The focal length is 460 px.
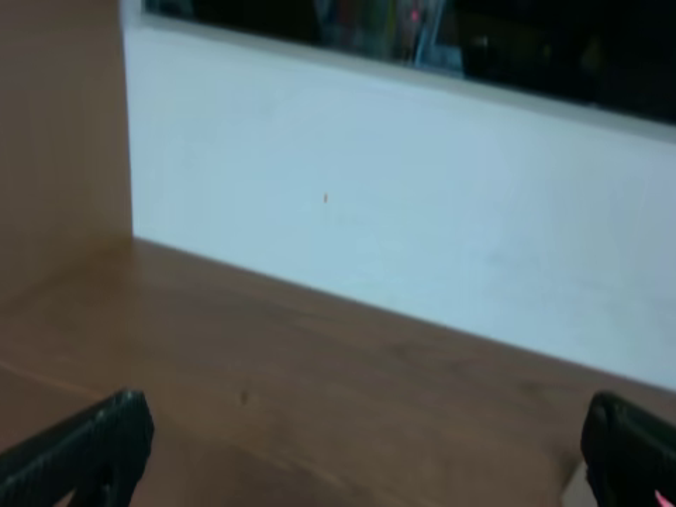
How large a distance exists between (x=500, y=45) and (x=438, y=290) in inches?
14.38

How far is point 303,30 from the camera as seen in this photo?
0.630 meters

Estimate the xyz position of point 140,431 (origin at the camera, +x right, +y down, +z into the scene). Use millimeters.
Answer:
(-40, 36, 95)

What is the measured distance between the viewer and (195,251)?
84.2cm

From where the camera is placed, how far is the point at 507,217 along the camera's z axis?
0.651 metres

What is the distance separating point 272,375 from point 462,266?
328 mm

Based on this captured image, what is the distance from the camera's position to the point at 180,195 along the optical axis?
31.43 inches

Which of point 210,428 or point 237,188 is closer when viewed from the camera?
point 210,428

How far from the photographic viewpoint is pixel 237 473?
465mm

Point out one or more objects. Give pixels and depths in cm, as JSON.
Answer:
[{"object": "tan side panel", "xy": [4, 141], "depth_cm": 58.4}, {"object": "white wall", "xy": [469, 240], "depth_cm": 68.2}]

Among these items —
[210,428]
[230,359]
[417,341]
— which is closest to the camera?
[210,428]

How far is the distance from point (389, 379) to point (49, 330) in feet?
1.487

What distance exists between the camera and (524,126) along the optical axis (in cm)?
59.6

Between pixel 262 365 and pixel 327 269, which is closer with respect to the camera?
pixel 262 365

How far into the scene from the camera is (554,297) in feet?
2.239

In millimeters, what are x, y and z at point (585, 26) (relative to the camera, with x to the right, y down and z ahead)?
(299, -276, 537)

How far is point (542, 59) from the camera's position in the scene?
0.563m

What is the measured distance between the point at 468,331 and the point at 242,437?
0.407 meters
